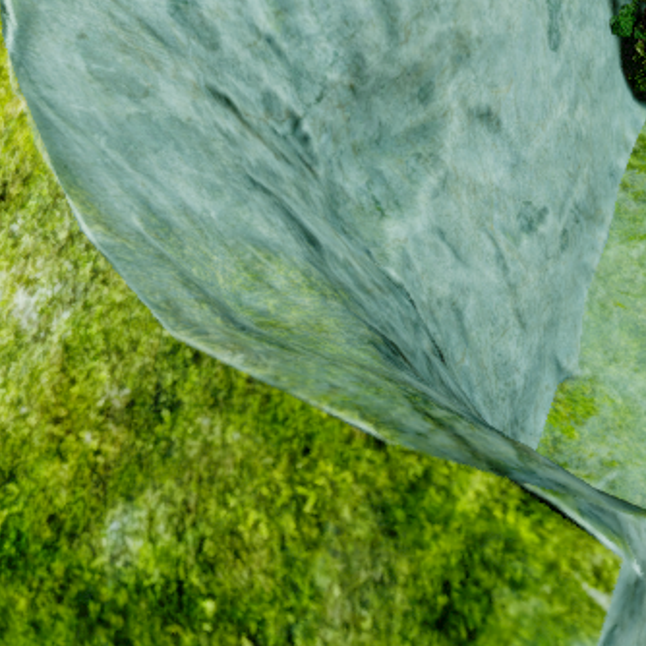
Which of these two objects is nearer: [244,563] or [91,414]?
[244,563]

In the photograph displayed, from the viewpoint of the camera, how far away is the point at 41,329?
3.12 ft

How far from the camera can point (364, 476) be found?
2.09 ft

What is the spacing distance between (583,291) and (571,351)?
1.01ft

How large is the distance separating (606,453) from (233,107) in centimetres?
199

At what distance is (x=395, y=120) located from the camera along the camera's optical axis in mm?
2083

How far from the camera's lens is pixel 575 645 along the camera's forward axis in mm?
514

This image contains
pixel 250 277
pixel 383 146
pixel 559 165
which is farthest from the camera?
pixel 559 165

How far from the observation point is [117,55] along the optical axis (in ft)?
4.62

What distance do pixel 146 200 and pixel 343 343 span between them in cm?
45

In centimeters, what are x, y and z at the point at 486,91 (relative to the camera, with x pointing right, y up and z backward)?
(58, 79, -220)

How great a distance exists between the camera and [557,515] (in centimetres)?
56

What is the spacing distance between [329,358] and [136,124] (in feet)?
2.30

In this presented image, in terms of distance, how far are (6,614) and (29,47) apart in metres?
0.98

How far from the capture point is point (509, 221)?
2360mm

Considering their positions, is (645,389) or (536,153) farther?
(645,389)

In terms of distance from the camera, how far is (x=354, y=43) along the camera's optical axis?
193 centimetres

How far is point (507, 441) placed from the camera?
2.63ft

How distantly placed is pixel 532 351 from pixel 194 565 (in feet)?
6.62

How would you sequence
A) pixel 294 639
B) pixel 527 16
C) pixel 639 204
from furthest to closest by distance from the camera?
1. pixel 639 204
2. pixel 527 16
3. pixel 294 639

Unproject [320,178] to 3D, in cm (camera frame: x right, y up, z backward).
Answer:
(1, 40, -188)

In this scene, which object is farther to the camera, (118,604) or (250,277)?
(250,277)

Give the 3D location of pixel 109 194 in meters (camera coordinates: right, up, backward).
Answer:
(-0.34, 0.20, -1.14)
